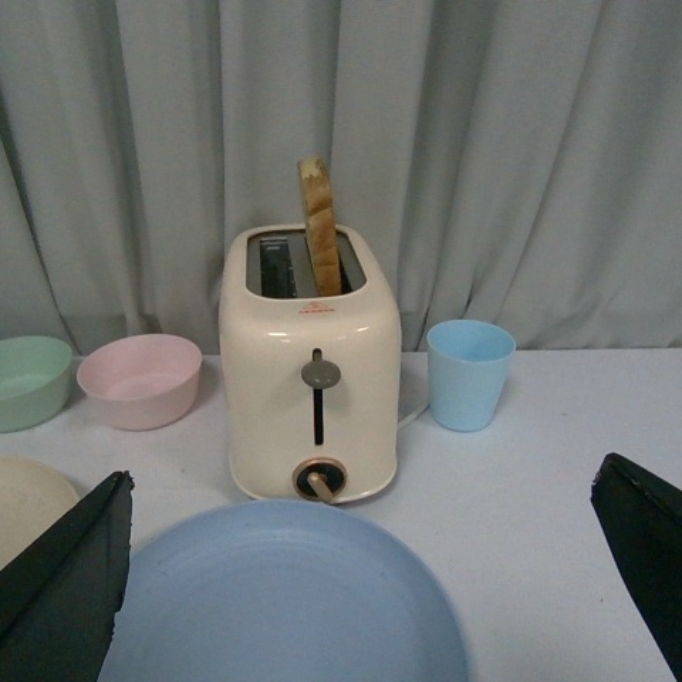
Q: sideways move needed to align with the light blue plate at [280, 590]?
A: Should be 1.8 cm to the left.
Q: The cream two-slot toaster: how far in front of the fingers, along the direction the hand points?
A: 23.3 cm or so.
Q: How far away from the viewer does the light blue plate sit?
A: Roughly 37.7 cm from the viewpoint.
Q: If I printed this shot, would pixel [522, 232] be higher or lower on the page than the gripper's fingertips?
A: Pixel [522, 232] is higher in the shot.
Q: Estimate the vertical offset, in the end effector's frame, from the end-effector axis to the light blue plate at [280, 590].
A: Shift 26.0 cm down.
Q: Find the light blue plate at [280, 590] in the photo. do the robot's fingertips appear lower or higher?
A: In the photo, the robot's fingertips appear higher than the light blue plate at [280, 590].
